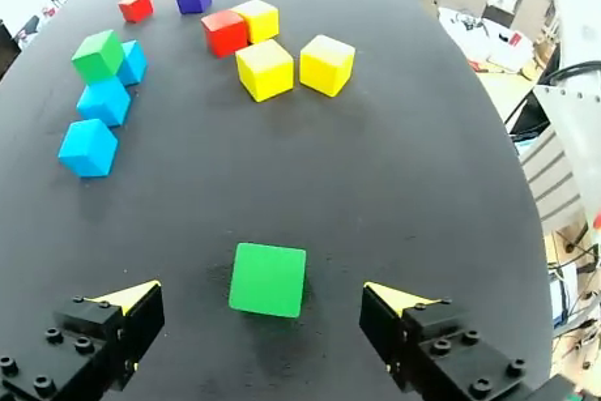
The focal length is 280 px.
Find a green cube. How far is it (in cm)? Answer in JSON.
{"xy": [267, 278], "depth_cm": 11.4}
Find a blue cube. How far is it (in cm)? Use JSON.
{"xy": [89, 144], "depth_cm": 15.7}
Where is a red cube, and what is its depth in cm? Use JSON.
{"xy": [226, 29], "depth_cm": 20.2}
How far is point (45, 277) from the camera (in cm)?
14.6
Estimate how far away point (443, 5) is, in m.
1.255
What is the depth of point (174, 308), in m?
0.137
